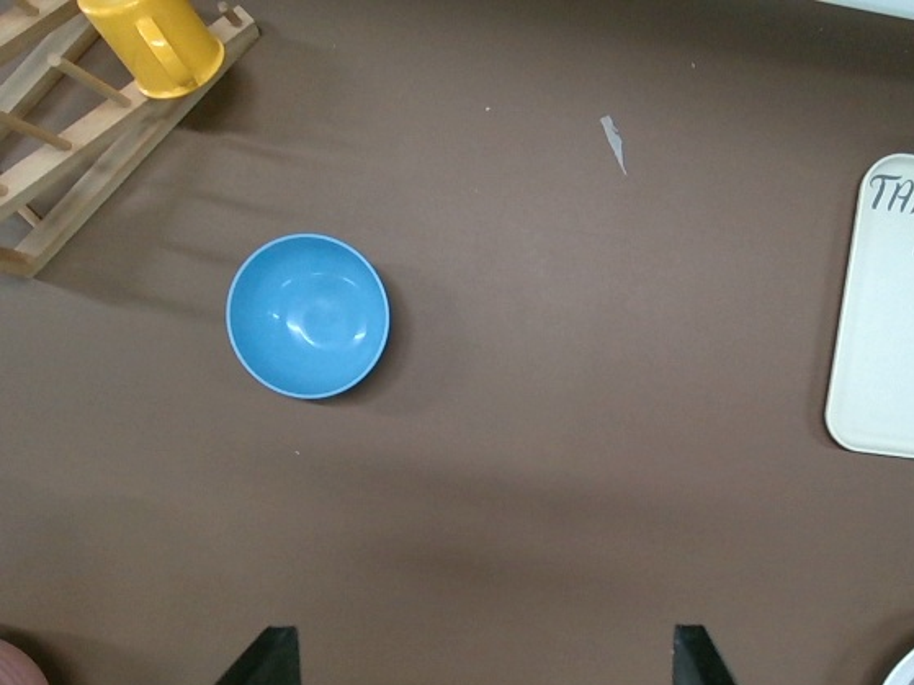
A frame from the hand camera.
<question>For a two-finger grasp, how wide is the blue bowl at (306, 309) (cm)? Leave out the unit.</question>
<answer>13.1</answer>
